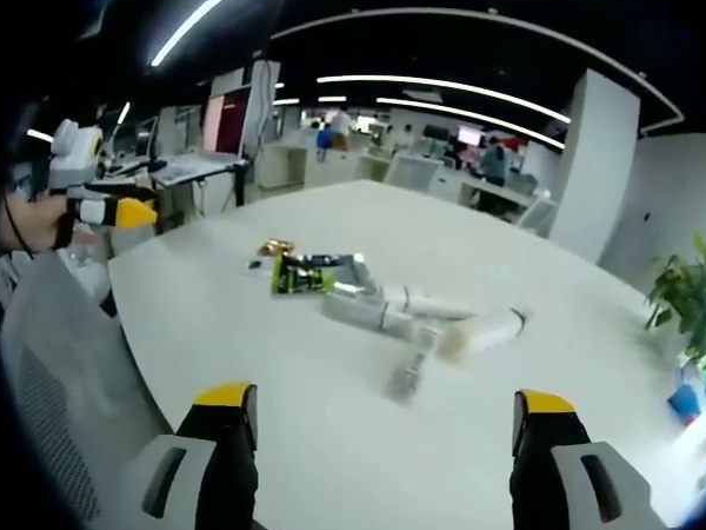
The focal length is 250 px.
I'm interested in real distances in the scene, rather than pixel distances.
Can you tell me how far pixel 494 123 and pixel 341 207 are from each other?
5156 mm

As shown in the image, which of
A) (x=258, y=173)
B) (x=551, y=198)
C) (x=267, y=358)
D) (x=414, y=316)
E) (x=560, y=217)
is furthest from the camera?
(x=258, y=173)

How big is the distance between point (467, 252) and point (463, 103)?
5299 mm

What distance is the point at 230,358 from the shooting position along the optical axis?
0.24m

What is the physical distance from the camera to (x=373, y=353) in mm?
276

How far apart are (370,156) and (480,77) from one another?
116.42 inches

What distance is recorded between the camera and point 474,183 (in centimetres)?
219.2

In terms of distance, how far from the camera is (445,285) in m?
0.42

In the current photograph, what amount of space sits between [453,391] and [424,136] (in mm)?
5656

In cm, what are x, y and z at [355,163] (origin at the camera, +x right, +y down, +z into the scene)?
(1.6, -112.2, 258.6)

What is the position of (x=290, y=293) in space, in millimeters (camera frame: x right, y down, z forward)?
(-93, 42, 357)

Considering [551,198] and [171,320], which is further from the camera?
[551,198]

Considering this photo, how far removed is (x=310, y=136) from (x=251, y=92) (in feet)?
8.82

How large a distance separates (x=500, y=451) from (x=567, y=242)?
285.5 centimetres

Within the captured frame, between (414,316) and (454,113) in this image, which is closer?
(414,316)

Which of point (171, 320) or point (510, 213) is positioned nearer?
point (171, 320)

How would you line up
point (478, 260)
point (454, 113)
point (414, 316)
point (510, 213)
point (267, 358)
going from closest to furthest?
point (267, 358)
point (414, 316)
point (478, 260)
point (510, 213)
point (454, 113)

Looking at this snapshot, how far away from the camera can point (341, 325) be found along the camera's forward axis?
313mm

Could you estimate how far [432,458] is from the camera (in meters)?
0.17

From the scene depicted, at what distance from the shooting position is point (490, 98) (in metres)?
3.72

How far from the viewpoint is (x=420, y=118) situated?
15.347 feet

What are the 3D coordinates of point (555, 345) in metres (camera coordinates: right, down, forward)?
(0.334, 0.132, 0.296)

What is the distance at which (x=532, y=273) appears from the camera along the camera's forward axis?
20.53 inches
